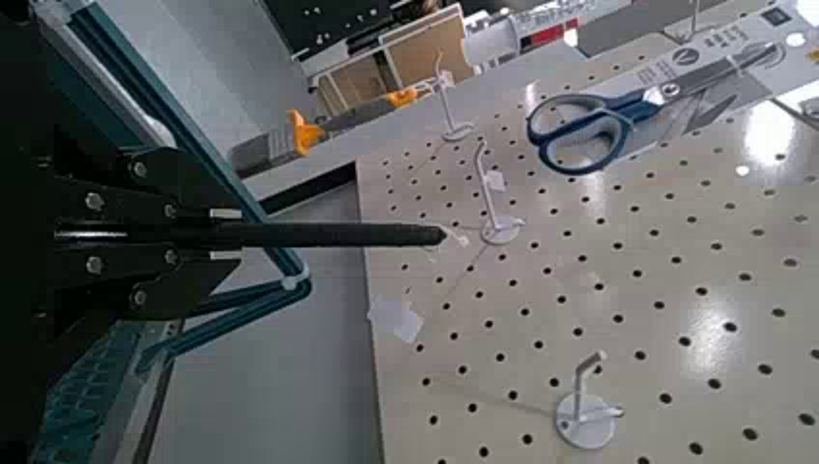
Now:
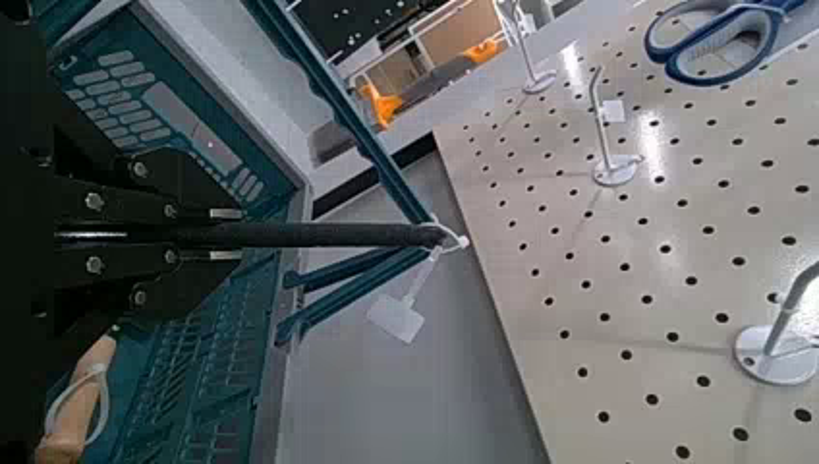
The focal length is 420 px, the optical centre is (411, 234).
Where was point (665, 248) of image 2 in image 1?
[524, 311]
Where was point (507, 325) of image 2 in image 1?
[379, 366]
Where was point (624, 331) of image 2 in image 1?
[476, 385]
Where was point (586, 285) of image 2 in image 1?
[453, 336]
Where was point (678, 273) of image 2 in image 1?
[530, 336]
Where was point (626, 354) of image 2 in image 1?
[472, 407]
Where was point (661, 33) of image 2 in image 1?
[542, 118]
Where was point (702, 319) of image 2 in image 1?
[539, 382]
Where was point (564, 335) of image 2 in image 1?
[426, 382]
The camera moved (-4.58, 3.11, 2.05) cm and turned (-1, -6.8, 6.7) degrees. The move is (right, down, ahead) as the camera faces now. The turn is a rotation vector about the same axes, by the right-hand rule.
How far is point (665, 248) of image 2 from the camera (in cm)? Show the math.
Match in image 1: (524, 311)
Lens distortion: small
Corrected for the turn = (524, 311) rotated by (1, 6.8, -6.7) degrees = (587, 289)
Disparity in x = 587 - 665 = -78 px
Pixels from centre = 587 - 411 = 176 px
Depth = (focal length * move right - pixels from centre * move ahead) / disparity = (420 * (-4.58) - 176 * 2.05) / (-78) = (-1923.6 - 360.8) / (-78) = -2284.4 / (-78) = 29.3 cm
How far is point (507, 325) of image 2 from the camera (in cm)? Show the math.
Match in image 1: (379, 366)
Lens distortion: small
Corrected for the turn = (379, 366) rotated by (1, 6.8, -6.7) degrees = (444, 358)
Disparity in x = 444 - 507 = -63 px
Pixels from centre = 444 - 411 = 33 px
Depth = (focal length * move right - pixels from centre * move ahead) / disparity = (420 * (-4.58) - 33 * 2.05) / (-63) = (-1923.6 - 67.65) / (-63) = -1991.25 / (-63) = 31.6 cm
